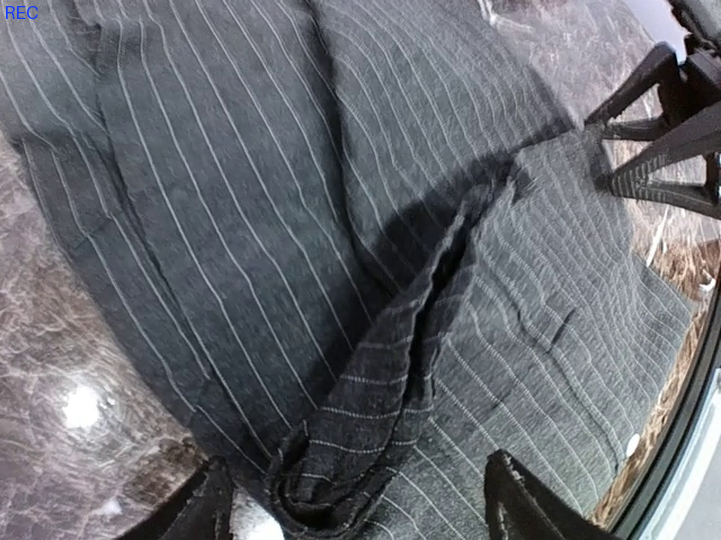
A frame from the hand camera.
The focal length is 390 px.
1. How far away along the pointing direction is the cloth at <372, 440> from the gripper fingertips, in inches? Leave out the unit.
0.8
